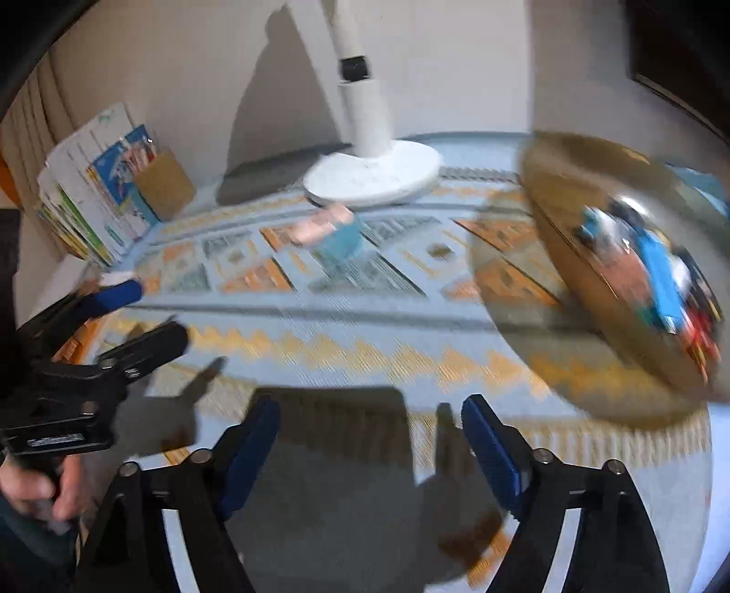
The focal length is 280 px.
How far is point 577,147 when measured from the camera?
6.54 inches

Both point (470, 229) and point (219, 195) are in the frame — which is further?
point (219, 195)

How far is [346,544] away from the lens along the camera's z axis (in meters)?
0.108

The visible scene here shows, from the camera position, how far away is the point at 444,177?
27.0cm

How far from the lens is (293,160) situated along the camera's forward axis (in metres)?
0.380

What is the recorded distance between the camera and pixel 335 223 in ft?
0.776

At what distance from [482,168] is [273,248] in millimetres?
249

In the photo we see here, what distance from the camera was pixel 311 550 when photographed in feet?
0.352

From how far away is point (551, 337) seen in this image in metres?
0.147

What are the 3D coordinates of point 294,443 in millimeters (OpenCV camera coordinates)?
(-41, 67, 145)

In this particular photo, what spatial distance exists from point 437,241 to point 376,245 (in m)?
0.050

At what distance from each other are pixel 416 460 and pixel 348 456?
3.6 centimetres

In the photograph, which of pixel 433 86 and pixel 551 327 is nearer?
pixel 551 327

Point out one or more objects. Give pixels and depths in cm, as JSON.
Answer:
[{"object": "brown pencil holder", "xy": [164, 184], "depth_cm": 36.8}]

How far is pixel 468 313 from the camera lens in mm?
170

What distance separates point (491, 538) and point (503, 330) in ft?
0.391

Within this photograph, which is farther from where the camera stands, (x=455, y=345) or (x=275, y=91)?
(x=275, y=91)

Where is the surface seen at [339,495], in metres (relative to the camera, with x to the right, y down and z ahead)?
(-0.015, 0.088, 0.124)
